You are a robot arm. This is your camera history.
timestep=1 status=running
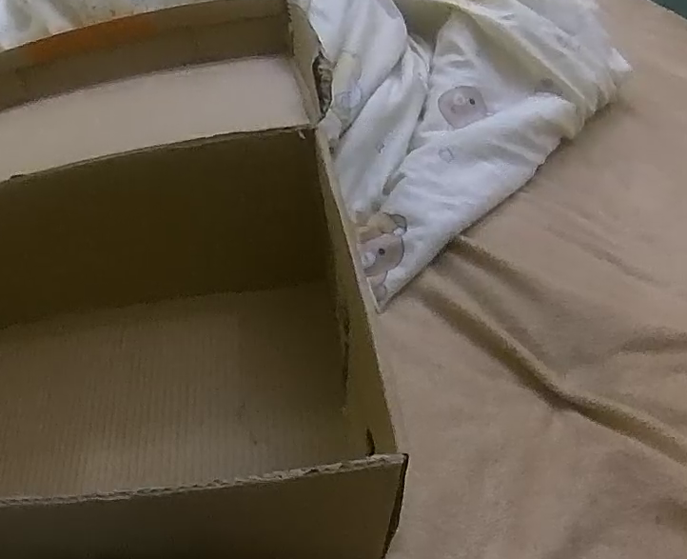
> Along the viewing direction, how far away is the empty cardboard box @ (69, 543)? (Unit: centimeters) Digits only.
16.6
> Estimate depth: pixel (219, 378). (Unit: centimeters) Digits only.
29.6
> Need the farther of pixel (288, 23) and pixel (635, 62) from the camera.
pixel (635, 62)
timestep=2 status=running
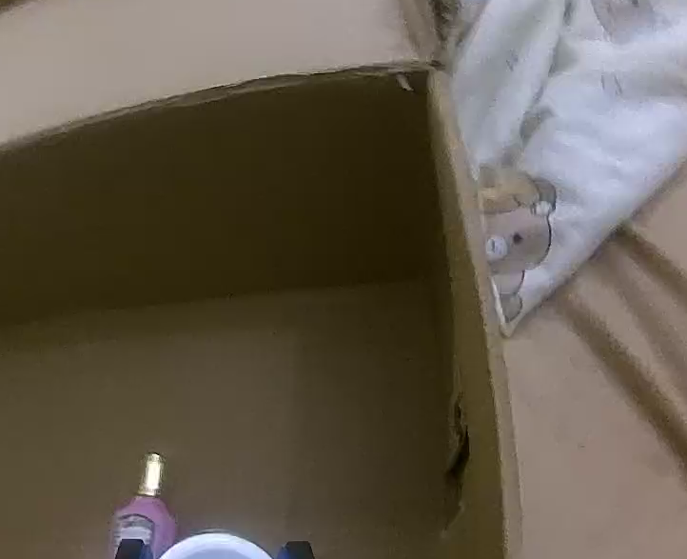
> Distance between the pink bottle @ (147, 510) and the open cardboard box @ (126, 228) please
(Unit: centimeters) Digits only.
9.7
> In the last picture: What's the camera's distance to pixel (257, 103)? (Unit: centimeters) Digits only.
15.2
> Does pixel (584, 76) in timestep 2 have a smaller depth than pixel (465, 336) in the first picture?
yes
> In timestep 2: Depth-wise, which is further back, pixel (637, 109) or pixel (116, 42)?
pixel (637, 109)
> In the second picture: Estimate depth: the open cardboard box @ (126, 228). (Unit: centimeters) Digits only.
19.2
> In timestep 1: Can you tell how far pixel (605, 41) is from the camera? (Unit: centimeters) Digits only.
52.3
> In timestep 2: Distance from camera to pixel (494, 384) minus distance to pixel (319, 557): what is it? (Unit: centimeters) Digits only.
-7.6
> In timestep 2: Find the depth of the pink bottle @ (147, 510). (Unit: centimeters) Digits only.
17.8
